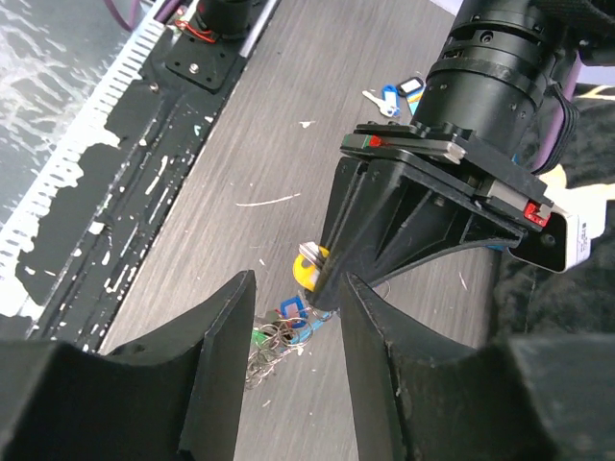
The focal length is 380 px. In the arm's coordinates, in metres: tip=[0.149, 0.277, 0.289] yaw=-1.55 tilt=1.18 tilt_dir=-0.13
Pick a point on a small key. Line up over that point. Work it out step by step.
Small key: at (387, 109)
Going straight down, the gripper lands at: (216, 319)
Gap right in the image ≈ 0.218 m
Gap up in the image ≈ 0.290 m
Image right, in the arm's axes = (cos(yaw), sin(yaw)) = (cos(-1.55), sin(-1.55)) = (0.021, -1.000)
Image up, in the arm's axes = (-sin(yaw), cos(yaw)) = (1.000, 0.021)
Move = gap right × image right + gap up × image up = 0.218 × (0.021, -1.000) + 0.290 × (1.000, 0.021) = (0.295, -0.212) m
Target = tip + move = (0.149, 0.277) + (0.295, -0.212) = (0.444, 0.065) m
Length of the move = √(0.295² + (-0.212)²) = 0.363 m
Lined up already (within 0.02 m)? 0.363 ≥ 0.02, so no
